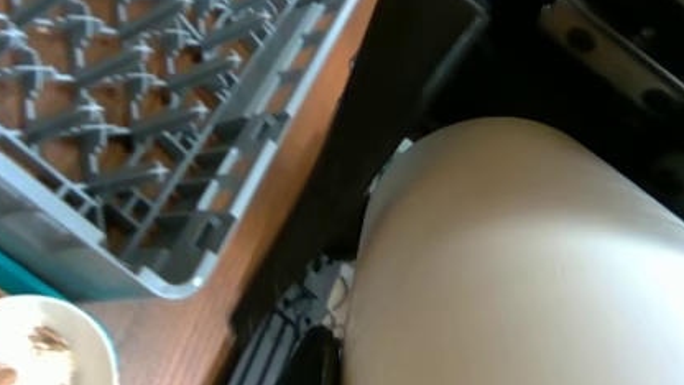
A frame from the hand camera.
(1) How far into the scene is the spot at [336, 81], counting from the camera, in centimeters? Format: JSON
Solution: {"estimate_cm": 61.1}
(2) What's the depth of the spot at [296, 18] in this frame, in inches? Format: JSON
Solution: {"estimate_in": 19.9}
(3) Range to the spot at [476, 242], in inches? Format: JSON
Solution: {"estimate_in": 2.9}
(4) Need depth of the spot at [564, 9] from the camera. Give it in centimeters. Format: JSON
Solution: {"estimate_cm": 10.6}
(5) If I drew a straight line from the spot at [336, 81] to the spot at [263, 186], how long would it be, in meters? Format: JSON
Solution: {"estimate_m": 0.172}
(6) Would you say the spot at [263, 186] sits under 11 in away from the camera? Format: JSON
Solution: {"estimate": false}
